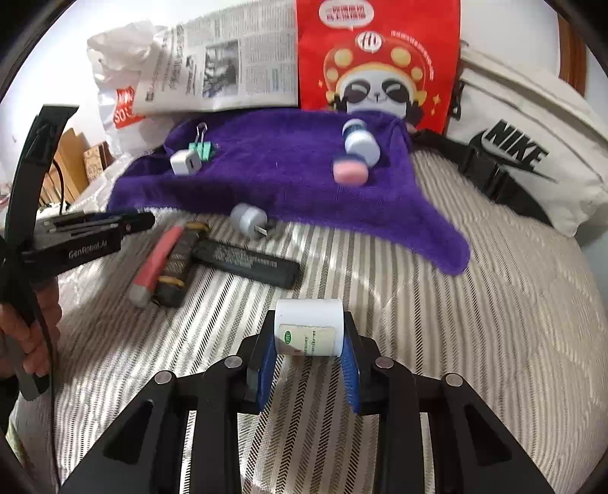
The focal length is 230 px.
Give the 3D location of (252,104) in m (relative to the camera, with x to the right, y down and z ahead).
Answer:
(-0.088, -0.240, 0.297)

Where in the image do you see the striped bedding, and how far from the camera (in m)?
[474,323], 0.125 m

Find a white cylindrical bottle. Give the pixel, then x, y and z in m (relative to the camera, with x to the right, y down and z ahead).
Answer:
(309, 326), at (0.000, 0.029, 0.097)

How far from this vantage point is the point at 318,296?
14.5 centimetres

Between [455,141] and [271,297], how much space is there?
1.098 feet

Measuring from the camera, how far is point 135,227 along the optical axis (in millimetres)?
164

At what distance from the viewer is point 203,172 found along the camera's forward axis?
0.817 ft

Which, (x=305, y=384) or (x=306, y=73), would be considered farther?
(x=306, y=73)

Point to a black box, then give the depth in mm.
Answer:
(247, 262), 153 mm

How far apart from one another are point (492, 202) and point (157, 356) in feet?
1.18

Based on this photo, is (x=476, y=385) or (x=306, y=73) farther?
(x=306, y=73)

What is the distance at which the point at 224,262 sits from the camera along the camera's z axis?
6.06 inches

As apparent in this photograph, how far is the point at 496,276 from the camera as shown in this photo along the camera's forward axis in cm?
14.8

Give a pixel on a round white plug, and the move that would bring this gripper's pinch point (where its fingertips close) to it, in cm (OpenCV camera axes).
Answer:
[249,218], offset (-4.4, -6.6, 3.5)

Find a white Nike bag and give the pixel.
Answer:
[524, 151]

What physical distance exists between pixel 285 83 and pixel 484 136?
0.30 m

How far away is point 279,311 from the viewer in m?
0.10

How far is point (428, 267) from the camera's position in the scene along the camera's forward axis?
0.511 feet

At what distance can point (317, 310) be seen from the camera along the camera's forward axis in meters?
0.10

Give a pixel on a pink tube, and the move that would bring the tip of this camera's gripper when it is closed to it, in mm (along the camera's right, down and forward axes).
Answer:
[155, 262], offset (-120, -34, 24)

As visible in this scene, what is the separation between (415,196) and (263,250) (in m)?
0.12

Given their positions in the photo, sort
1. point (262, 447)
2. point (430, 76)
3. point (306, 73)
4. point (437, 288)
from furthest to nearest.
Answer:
point (306, 73), point (430, 76), point (437, 288), point (262, 447)

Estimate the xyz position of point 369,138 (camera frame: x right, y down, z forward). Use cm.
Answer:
(6.3, -12.7, 21.7)
